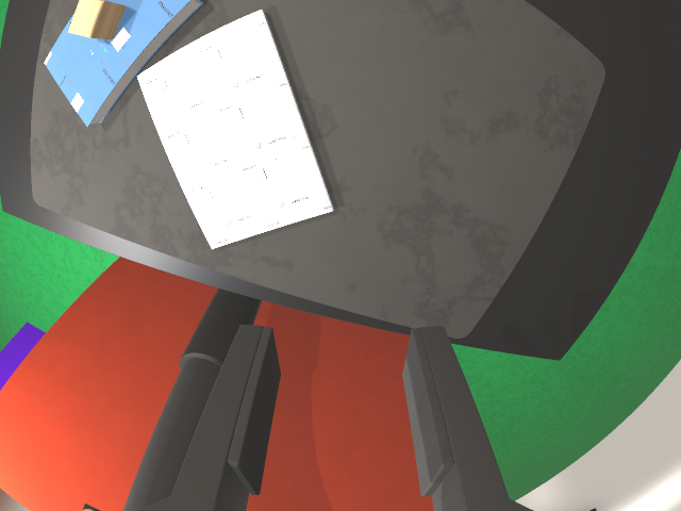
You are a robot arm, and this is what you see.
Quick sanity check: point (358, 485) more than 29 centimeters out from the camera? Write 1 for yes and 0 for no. 1
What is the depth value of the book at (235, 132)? 26.6 centimeters
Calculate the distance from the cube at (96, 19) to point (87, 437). 61.6 centimeters
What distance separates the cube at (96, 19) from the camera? 15.9 centimeters
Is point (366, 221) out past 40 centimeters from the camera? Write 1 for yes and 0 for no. 0
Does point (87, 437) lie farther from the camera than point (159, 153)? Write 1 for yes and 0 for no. 1
